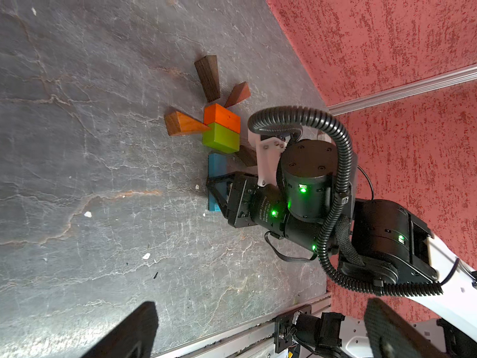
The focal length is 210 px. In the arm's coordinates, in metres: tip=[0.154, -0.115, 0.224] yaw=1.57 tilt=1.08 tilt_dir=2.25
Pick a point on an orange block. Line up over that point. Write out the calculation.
Orange block: at (220, 115)
Spot straight below the gripper: (85, 257)
Offset right in the picture: about 0.156 m
Offset up in the picture: about 0.191 m
Picture right, in the arm's axes = (cos(yaw), sin(yaw)) = (cos(1.57), sin(1.57)) = (0.001, 1.000)
Picture up, in the arm's axes = (-sin(yaw), cos(yaw)) = (-1.000, 0.001)
Move = offset right * picture right + offset up * picture up = 0.156 * (0.001, 1.000) + 0.191 * (-1.000, 0.001) = (-0.191, 0.156) m
Goal = tip + move = (0.154, -0.115) + (-0.191, 0.156) = (-0.037, 0.041) m
Length of the move = sqrt((-0.191)^2 + 0.156^2) = 0.247 m
Lined up before the move (within 0.02 m)? 0.247 >= 0.02, so no
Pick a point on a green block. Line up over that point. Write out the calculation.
Green block: at (222, 139)
Spot straight below the gripper: (85, 257)
Offset right in the picture: about 0.163 m
Offset up in the picture: about 0.155 m
Picture right, in the arm's axes = (cos(yaw), sin(yaw)) = (cos(1.57), sin(1.57)) = (0.001, 1.000)
Picture up, in the arm's axes = (-sin(yaw), cos(yaw)) = (-1.000, 0.001)
Move = offset right * picture right + offset up * picture up = 0.163 * (0.001, 1.000) + 0.155 * (-1.000, 0.001) = (-0.155, 0.163) m
Goal = tip + move = (0.154, -0.115) + (-0.155, 0.163) = (-0.001, 0.048) m
Length of the move = sqrt((-0.155)^2 + 0.163^2) = 0.225 m
Lined up before the move (within 0.02 m)? 0.225 >= 0.02, so no
